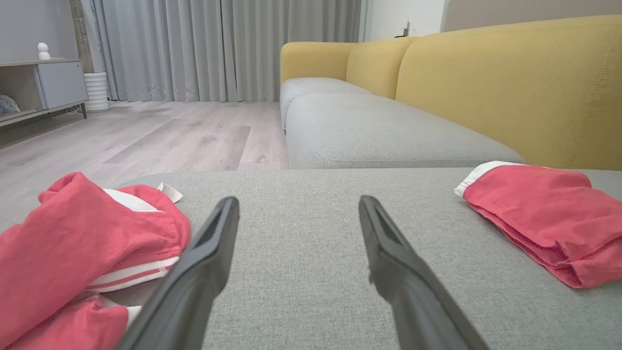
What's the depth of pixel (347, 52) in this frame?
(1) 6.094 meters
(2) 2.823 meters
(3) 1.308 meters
(2)
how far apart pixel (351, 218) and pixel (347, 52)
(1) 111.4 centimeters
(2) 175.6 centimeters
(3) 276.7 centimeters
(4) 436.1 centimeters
(3)
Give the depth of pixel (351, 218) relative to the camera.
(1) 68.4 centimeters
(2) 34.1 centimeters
(2)
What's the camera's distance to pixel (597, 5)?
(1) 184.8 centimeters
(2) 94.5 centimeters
(2)
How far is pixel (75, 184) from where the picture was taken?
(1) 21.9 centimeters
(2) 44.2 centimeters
(1)
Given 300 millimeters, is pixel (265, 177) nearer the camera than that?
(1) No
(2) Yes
(1)
